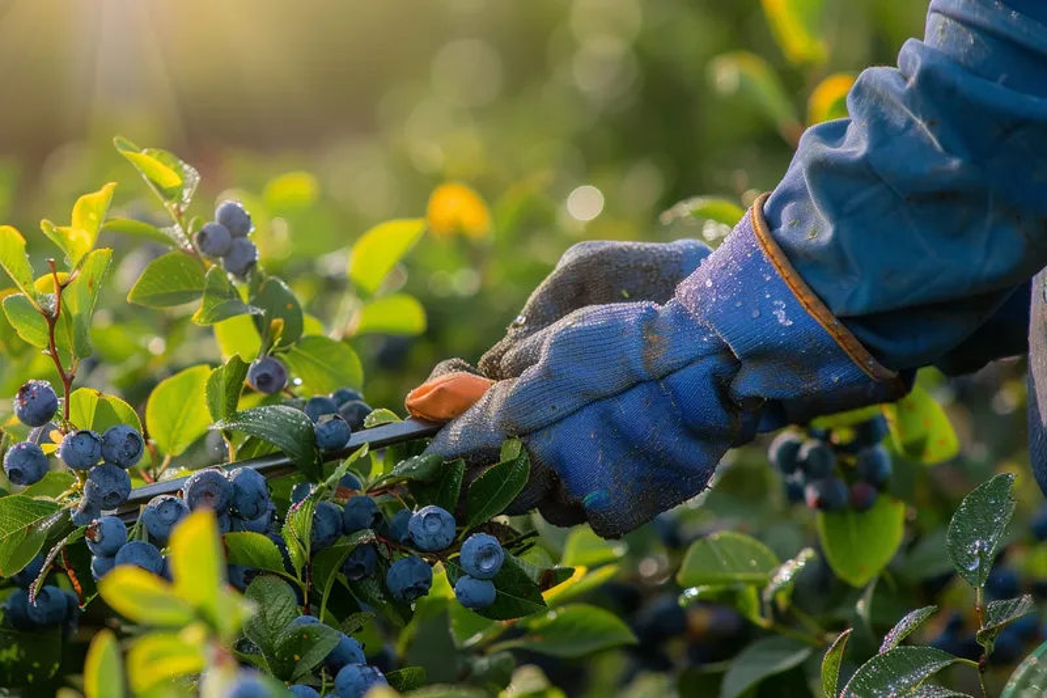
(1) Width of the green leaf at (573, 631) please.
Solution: Somewhere near 2 centimetres.
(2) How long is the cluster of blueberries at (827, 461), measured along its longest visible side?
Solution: That's around 4 centimetres.
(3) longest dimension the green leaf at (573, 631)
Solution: I'd put the green leaf at (573, 631) at 5 centimetres.
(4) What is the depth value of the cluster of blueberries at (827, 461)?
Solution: Somewhere near 68 centimetres.
